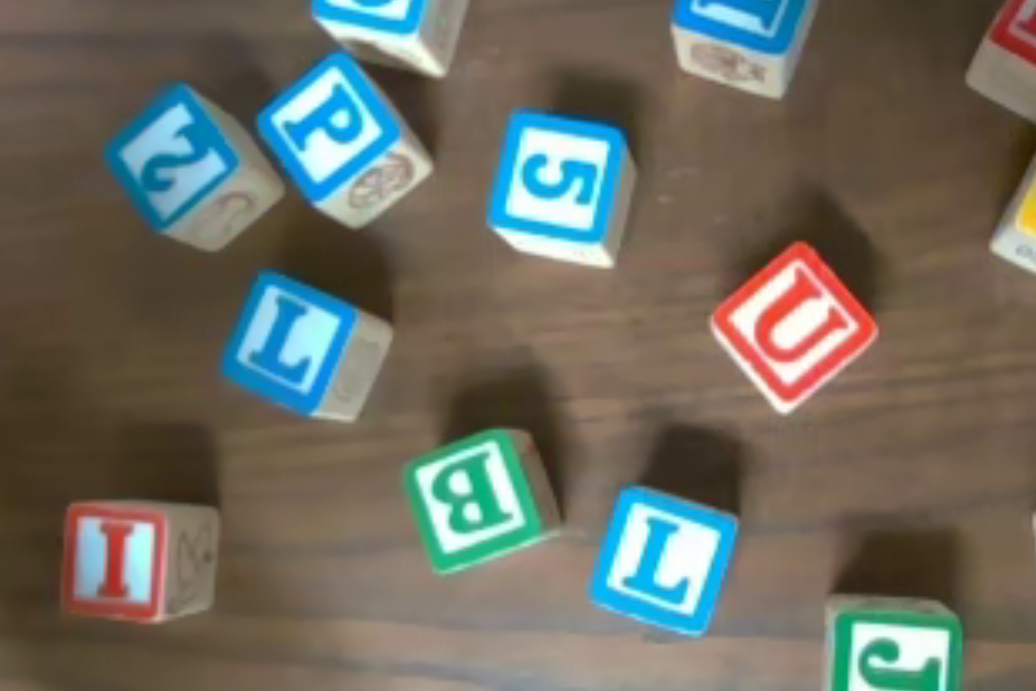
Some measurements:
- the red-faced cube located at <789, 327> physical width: 3.2 cm
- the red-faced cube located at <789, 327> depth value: 26.6 cm
